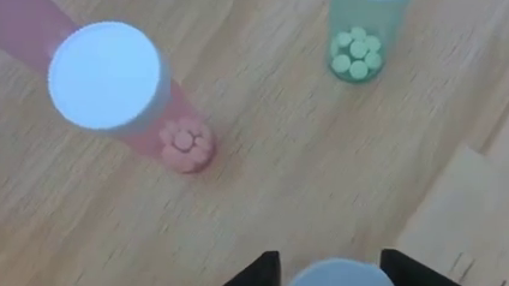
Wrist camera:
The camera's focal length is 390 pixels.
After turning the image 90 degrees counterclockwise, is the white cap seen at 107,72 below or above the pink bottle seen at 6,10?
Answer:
Above
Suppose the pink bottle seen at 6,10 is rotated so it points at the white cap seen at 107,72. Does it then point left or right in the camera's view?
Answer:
Right
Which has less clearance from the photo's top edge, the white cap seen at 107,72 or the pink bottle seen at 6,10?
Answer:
The pink bottle
